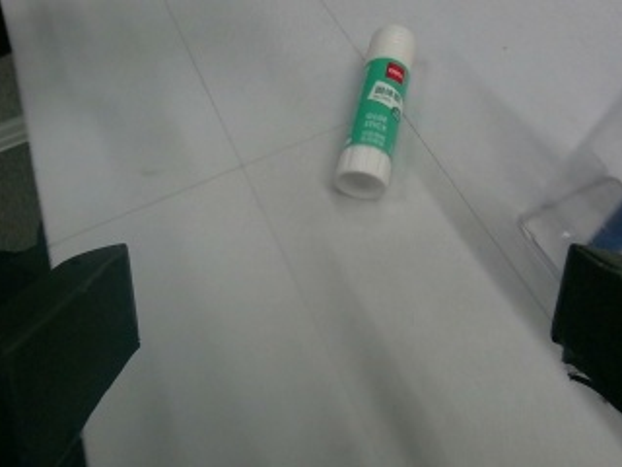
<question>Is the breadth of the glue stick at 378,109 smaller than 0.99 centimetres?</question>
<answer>no</answer>
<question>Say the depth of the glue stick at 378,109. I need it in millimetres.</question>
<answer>approx. 203 millimetres</answer>
